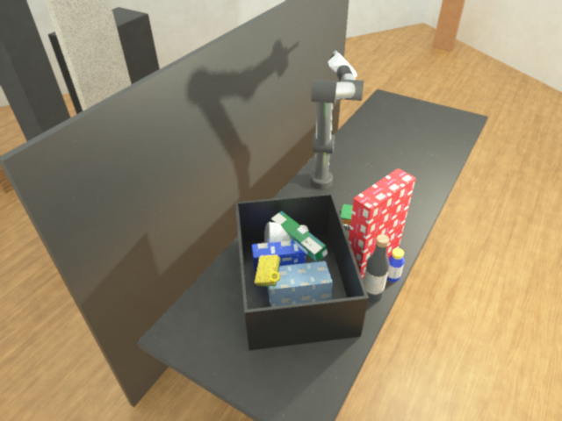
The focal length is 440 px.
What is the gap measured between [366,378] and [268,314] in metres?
0.864

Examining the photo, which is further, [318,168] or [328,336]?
[318,168]

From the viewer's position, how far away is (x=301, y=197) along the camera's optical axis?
135.3 cm

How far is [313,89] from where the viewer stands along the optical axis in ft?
4.212

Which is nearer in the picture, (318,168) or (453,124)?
(318,168)

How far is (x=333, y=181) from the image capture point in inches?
66.23

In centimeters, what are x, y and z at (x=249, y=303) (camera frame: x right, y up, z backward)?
(-8.9, -26.5, -126.8)

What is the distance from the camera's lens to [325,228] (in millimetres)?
1456

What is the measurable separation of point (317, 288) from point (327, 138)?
1.743ft

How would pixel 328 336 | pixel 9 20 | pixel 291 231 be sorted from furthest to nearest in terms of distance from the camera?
1. pixel 9 20
2. pixel 291 231
3. pixel 328 336

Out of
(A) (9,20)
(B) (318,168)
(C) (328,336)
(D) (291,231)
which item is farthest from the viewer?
(A) (9,20)

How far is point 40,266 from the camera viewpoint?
85.97 inches

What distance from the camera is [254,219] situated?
138.8 cm

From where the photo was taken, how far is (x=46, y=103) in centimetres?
199.3

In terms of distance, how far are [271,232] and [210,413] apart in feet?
2.642

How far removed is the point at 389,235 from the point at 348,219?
0.683ft

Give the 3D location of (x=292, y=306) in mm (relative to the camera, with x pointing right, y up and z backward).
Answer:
(28, -229, -1057)

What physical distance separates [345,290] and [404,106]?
1152mm

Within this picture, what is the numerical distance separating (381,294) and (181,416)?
0.916m

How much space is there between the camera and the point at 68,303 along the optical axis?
2.014 metres

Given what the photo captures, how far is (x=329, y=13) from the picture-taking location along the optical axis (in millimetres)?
1929

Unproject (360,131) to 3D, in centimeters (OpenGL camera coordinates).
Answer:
(34.7, 34.7, -193.9)

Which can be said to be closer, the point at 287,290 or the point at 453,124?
the point at 287,290
